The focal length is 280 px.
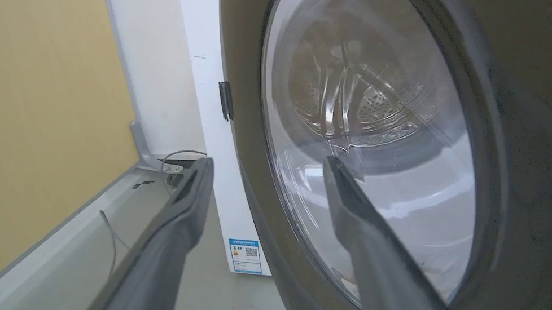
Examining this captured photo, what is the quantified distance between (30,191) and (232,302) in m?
0.610

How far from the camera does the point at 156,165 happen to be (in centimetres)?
112.3

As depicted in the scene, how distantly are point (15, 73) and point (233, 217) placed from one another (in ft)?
2.120

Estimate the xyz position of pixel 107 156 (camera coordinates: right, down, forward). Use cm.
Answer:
(-59.5, 0.5, 95.5)

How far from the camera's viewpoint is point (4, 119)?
627 mm

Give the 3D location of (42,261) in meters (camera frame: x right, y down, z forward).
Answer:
(-0.670, 0.308, 0.763)

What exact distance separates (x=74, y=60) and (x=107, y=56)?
0.422 feet

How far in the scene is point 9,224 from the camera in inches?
26.07

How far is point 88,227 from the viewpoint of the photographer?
90.2cm

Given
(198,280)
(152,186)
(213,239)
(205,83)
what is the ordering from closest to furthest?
(205,83) < (198,280) < (213,239) < (152,186)

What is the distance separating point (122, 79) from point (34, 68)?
1.034 ft

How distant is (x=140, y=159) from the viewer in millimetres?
1114

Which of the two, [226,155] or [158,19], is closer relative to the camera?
[226,155]

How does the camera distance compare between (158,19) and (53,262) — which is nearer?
(53,262)

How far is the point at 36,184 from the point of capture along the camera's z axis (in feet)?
2.375

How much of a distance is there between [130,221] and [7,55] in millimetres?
569

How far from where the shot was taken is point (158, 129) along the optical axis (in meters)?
1.116

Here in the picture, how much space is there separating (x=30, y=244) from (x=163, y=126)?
56.7 cm

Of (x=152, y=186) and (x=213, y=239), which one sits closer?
(x=213, y=239)

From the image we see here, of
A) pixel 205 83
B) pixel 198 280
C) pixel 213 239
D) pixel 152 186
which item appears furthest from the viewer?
pixel 152 186

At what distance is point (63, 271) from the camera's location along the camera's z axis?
743 mm

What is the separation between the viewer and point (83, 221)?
2.913ft

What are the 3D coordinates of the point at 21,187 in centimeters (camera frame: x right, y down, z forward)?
(-65.9, 8.6, 68.4)
